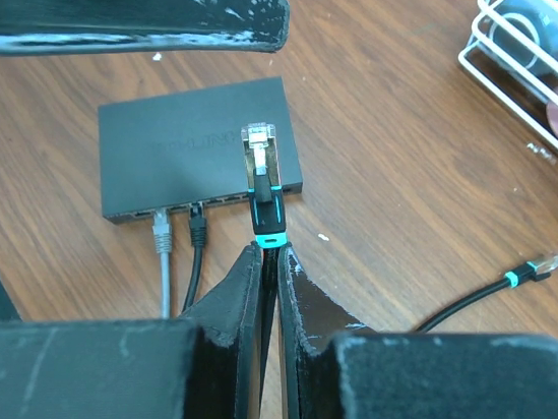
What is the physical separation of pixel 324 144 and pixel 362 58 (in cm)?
9.8

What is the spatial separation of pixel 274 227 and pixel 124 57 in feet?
1.048

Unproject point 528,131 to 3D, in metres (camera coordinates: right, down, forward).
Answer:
(0.219, -0.068, 0.351)

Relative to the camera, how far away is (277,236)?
138mm

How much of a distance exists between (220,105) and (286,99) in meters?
0.064

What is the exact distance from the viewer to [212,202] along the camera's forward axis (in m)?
0.318

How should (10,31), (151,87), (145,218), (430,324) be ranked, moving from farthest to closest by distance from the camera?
(151,87)
(145,218)
(430,324)
(10,31)

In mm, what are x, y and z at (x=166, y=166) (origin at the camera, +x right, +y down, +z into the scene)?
(-90, -34, 317)

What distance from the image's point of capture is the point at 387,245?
0.322 meters

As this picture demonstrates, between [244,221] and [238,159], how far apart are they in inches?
2.00

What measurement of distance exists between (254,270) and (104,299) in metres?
0.237

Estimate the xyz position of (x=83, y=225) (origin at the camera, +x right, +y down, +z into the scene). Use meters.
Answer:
(-0.163, 0.013, 0.329)

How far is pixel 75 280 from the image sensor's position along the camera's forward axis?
1.035 feet

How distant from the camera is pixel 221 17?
0.324 feet

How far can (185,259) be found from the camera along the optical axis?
319 millimetres

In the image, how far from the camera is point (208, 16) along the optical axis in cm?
9.7

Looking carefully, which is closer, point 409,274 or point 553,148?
point 409,274

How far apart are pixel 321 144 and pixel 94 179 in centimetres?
19.9

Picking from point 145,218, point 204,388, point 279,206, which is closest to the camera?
point 204,388

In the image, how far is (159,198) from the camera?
0.309 meters

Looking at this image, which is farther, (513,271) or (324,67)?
(324,67)

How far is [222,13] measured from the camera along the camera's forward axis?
9.9cm
